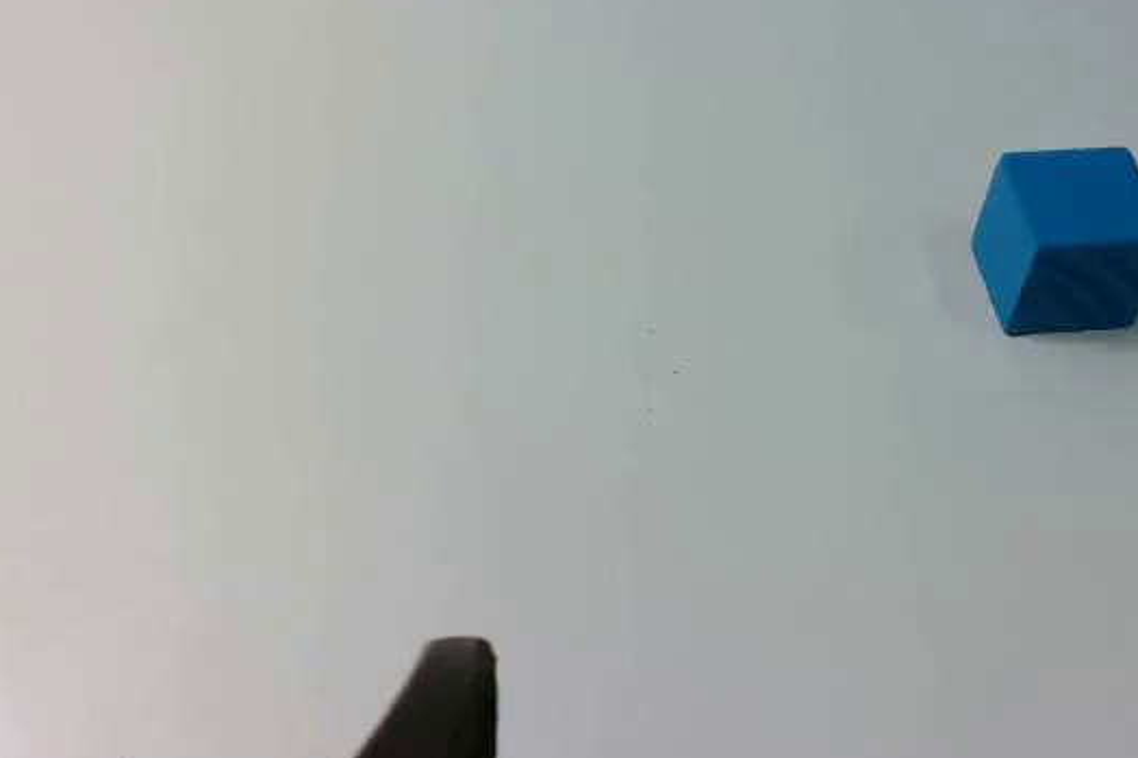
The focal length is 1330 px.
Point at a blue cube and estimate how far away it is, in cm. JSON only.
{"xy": [1071, 242], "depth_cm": 48.2}
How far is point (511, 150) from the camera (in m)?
0.60
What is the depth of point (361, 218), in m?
0.58
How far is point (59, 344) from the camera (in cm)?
53.7
